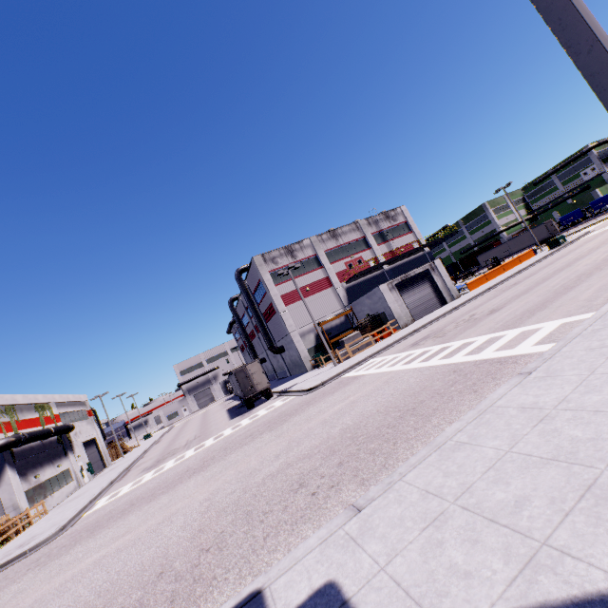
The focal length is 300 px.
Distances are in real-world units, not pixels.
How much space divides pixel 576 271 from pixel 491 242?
65597 millimetres

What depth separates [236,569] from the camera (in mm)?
5637

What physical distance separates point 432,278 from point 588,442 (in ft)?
102

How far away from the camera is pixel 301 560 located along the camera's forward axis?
4594 millimetres

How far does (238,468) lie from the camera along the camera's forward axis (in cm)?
1182

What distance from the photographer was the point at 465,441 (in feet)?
18.2

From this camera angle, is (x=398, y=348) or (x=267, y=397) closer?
(x=398, y=348)

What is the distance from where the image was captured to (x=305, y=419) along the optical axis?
567 inches

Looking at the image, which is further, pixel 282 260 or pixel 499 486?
pixel 282 260

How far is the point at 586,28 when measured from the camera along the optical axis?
2326mm

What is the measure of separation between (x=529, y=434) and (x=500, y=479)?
44.7 inches

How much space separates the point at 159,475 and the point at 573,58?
23.2 m

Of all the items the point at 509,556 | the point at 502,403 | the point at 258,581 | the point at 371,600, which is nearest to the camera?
the point at 509,556

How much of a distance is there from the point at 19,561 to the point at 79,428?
29675mm

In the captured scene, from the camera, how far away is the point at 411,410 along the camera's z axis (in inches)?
355

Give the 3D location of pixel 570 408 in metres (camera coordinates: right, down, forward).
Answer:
(4.40, 1.72, 5.02)

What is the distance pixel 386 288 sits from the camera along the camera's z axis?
30.7m

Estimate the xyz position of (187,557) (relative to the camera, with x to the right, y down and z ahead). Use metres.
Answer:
(-2.67, 5.81, 6.98)

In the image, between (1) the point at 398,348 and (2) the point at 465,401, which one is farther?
(1) the point at 398,348

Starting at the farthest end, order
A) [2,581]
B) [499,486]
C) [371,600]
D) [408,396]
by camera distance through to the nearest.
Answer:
[2,581] → [408,396] → [499,486] → [371,600]

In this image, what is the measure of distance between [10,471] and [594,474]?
35492 mm

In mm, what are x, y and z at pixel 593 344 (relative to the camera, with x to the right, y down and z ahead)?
(6531, 912, 6863)

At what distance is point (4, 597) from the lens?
34.4 ft
